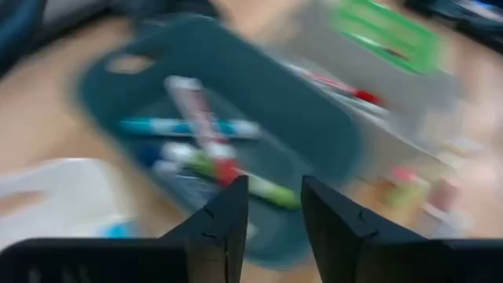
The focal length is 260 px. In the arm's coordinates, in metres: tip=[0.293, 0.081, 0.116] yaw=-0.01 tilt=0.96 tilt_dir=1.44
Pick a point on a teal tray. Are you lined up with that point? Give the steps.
Teal tray: pixel (310, 142)
Where the gripper would land, going straight down: (238, 251)
Error right in the picture: about 0.066 m
Error up in the picture: about 0.102 m
Picture right, in the arm's axes = (cos(yaw), sin(yaw)) = (cos(-0.01), sin(-0.01)) = (1.000, -0.010)
Picture up, in the arm's axes = (-sin(yaw), cos(yaw)) = (0.010, 1.000)
Move = error right * picture right + error up * picture up = 0.066 * (1.000, -0.010) + 0.102 * (0.010, 1.000) = (0.067, 0.101) m
New position = tip + move = (0.293, 0.081) + (0.067, 0.101) = (0.360, 0.182) m
Length of the move = sqrt(0.067^2 + 0.101^2) = 0.121 m
Lined up (within 0.02 m)? 0.121 >= 0.02, so no
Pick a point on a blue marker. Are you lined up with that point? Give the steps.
Blue marker: pixel (240, 129)
Where the gripper would land, going straight down: (238, 251)
Error right in the picture: about -0.005 m
Error up in the picture: about 0.115 m
Picture right, in the arm's axes = (cos(yaw), sin(yaw)) = (cos(-0.01), sin(-0.01)) = (1.000, -0.010)
Picture up, in the arm's axes = (-sin(yaw), cos(yaw)) = (0.010, 1.000)
Move = error right * picture right + error up * picture up = -0.005 * (1.000, -0.010) + 0.115 * (0.010, 1.000) = (-0.004, 0.115) m
New position = tip + move = (0.293, 0.081) + (-0.004, 0.115) = (0.289, 0.196) m
Length of the move = sqrt((-0.004)^2 + 0.115^2) = 0.115 m
Lined up (within 0.02 m)? 0.115 >= 0.02, so no
